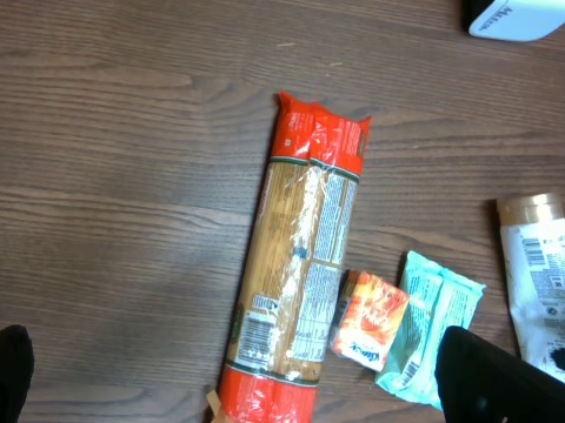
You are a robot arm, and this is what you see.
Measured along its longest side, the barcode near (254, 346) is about 3.8 cm.
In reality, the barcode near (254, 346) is 2.4 cm wide.
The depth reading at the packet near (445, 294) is 34.8 cm.
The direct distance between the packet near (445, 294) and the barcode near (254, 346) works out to 18.4 cm.
